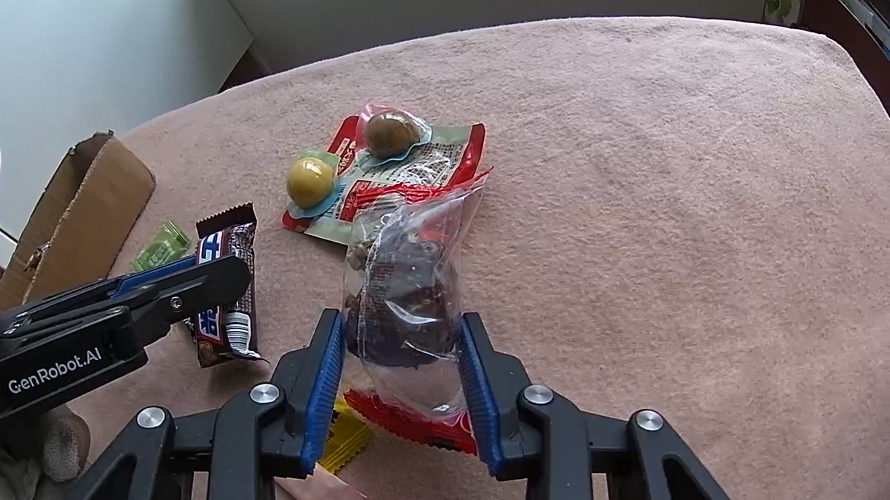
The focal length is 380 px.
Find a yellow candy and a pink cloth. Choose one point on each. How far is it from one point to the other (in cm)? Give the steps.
Yellow candy: at (309, 177), depth ≈ 19.0 cm
Pink cloth: at (678, 239), depth ≈ 12.4 cm
Difference across the image ≈ 16.1 cm
Depth difference = 19.0 − 12.4 = 6.6 cm
Distance = √(difference across the image² + depth difference²) = √(16.1² + 6.6²) = 17.4 cm
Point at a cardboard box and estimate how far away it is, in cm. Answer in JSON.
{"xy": [88, 209], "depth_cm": 22.7}
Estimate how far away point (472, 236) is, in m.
0.161
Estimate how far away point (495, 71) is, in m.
0.211
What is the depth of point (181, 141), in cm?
31.0
